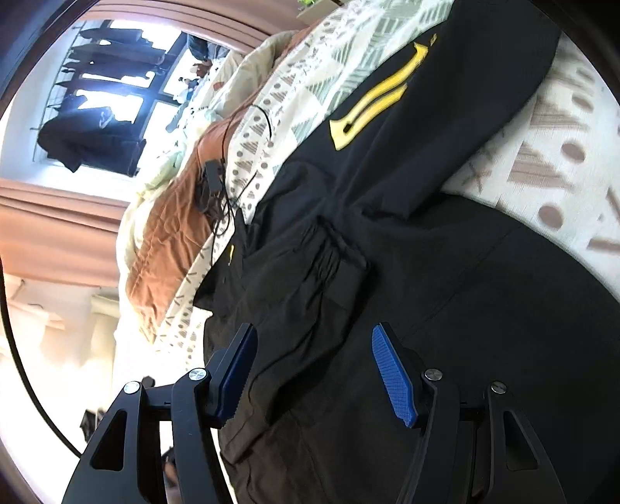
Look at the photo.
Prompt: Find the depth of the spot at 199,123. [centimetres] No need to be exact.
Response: Approximately 63 cm

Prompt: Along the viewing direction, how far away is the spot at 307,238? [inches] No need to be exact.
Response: Approximately 9 in

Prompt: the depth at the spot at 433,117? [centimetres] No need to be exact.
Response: Approximately 12 cm

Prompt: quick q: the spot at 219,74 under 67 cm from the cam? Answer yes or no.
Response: No

